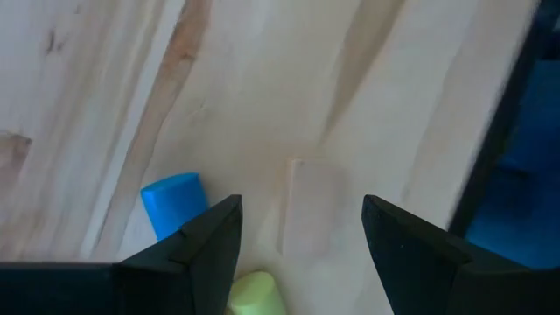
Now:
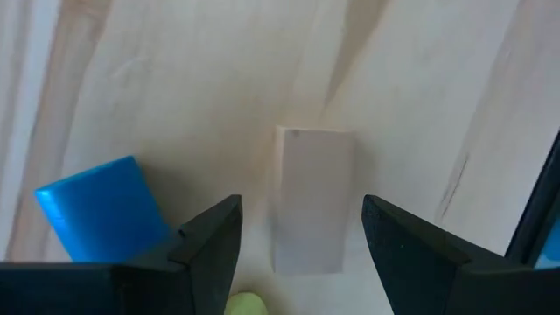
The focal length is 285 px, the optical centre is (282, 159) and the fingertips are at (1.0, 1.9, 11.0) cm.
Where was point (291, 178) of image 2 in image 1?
[298, 192]
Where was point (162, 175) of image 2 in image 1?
[211, 186]
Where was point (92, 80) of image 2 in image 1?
[172, 121]
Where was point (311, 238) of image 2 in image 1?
[309, 230]
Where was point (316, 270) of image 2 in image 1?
[312, 254]
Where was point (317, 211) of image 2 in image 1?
[314, 212]
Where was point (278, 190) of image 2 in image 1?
[289, 199]
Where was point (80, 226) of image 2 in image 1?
[167, 216]
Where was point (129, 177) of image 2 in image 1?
[193, 187]
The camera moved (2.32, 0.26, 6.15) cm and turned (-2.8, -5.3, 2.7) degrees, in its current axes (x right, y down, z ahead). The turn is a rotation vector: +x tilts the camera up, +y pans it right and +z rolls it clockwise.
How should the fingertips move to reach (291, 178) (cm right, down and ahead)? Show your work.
Same point in image 1: (298, 192)
Lens distortion: small
Without the rotation = (298, 192) rotated by (2.8, 5.3, -2.7) degrees = (326, 177)
Shift in x = 326 - 291 = 35 px
Pixels from centre = 326 - 282 = 44 px
Depth = (focal length * move right - pixels from centre * move ahead) / shift = (285 * 2.32 - 44 * 6.15) / 35 = (661.2 - 270.6) / 35 = 390.6 / 35 = 11.2 cm
Right of the camera = (x - centre x) * depth / focal length = (291 - 282) * 11.2 / 285 = 0.4 cm
Down from the camera = (y - centre y) * depth / focal length = (178 - 159) * 11.2 / 285 = 0.7 cm
From the fingertips = (right, down, depth) - fingertips = (0.4, 0.7, 11.2) - (1.0, 1.9, 11.0) = (-0.6, -1.2, 0.2) cm
Would closing now pinch that exact spot? maybe
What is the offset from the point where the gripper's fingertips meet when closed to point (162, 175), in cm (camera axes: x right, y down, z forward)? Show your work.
Same point in image 1: (211, 186)
Lens distortion: small
Without the rotation = (211, 186) rotated by (2.8, 5.3, -2.7) degrees = (240, 174)
Shift in x = 240 - 162 = 78 px
Pixels from centre = 240 - 282 = -42 px
Depth = (focal length * move right - pixels from centre * move ahead) / shift = (285 * 2.32 - (-42) * 6.15) / 78 = (661.2 - (-258.3)) / 78 = 919.5 / 78 = 11.8 cm
Right of the camera = (x - centre x) * depth / focal length = (162 - 282) * 11.8 / 285 = -5.0 cm
Down from the camera = (y - centre y) * depth / focal length = (175 - 159) * 11.8 / 285 = 0.7 cm
From the fingertips = (right, down, depth) - fingertips = (-5.0, 0.7, 11.8) - (1.0, 1.9, 11.0) = (-6.0, -1.2, 0.8) cm
Would closing now pinch that exact spot? no
